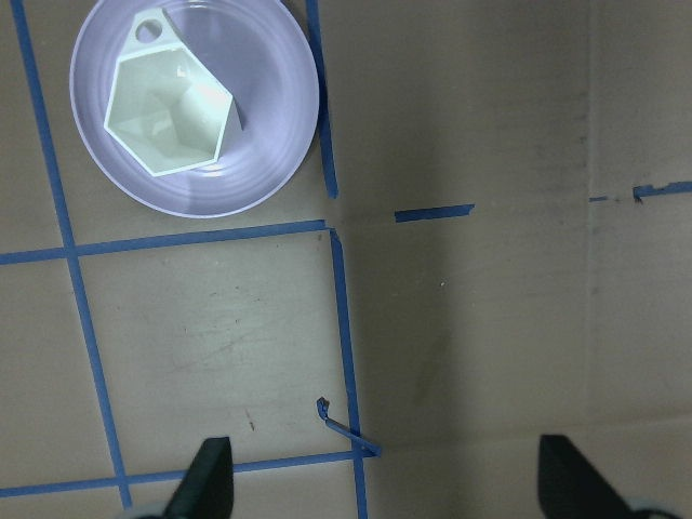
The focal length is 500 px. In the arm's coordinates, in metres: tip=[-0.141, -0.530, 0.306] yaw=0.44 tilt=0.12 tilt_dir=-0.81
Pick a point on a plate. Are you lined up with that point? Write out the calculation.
Plate: pixel (251, 43)
Spot straight below the gripper: (349, 250)
Gap right in the picture: about -0.081 m
Gap up in the picture: about 0.178 m
Picture right, in the arm's axes = (cos(yaw), sin(yaw)) = (cos(0.44), sin(0.44)) = (0.905, 0.426)
Picture up, in the arm's axes = (-sin(yaw), cos(yaw)) = (-0.426, 0.905)
Move = gap right * picture right + gap up * picture up = -0.081 * (0.905, 0.426) + 0.178 * (-0.426, 0.905) = (-0.149, 0.127) m
Target = tip + move = (-0.141, -0.530) + (-0.149, 0.127) = (-0.290, -0.403) m
Distance to move = sqrt((-0.149)^2 + 0.127^2) = 0.196 m
Lined up (within 0.02 m)? 0.196 >= 0.02, so no
